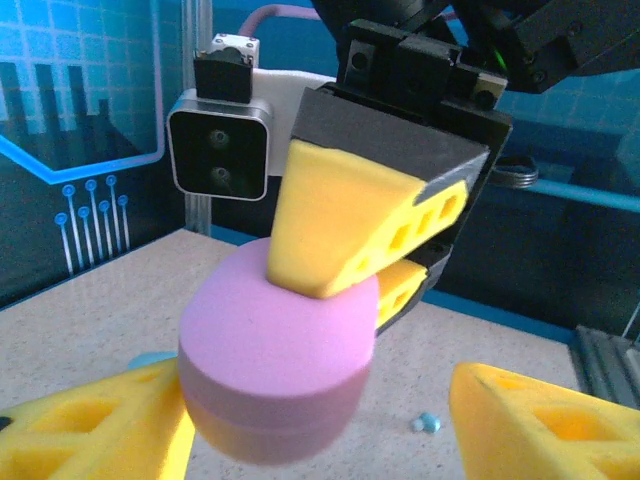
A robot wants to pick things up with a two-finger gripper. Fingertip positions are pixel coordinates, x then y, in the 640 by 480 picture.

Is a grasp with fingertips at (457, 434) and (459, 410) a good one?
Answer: No

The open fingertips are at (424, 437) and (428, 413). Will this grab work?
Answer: Yes

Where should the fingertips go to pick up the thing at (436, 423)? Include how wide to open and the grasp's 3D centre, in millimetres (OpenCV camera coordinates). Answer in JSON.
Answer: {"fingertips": [[415, 412], [440, 438]], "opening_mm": 36, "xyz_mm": [111, 193, 401]}

